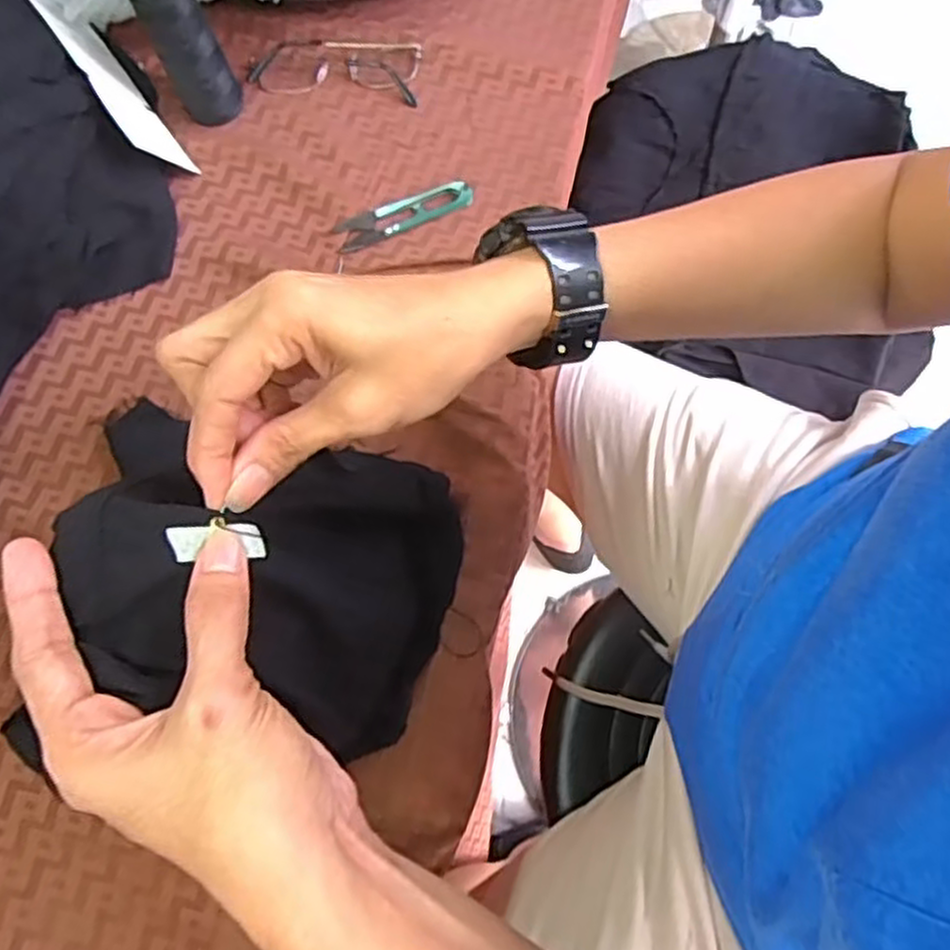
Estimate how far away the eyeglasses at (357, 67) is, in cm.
56.8
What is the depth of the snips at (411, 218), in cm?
53.1
